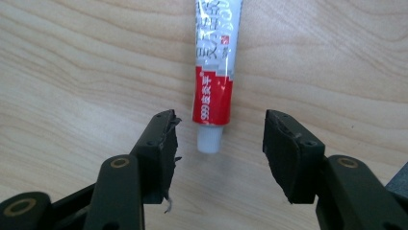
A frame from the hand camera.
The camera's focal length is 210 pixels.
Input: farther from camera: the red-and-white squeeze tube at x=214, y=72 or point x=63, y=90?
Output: Point x=63, y=90
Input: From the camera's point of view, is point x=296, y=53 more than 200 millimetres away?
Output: No
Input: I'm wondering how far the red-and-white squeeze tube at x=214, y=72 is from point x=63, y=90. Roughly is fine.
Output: Approximately 96 millimetres
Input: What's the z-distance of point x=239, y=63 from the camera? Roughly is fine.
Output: Approximately 119 millimetres
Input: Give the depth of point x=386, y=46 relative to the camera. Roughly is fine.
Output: Approximately 113 millimetres
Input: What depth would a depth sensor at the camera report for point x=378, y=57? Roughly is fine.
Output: Approximately 115 millimetres
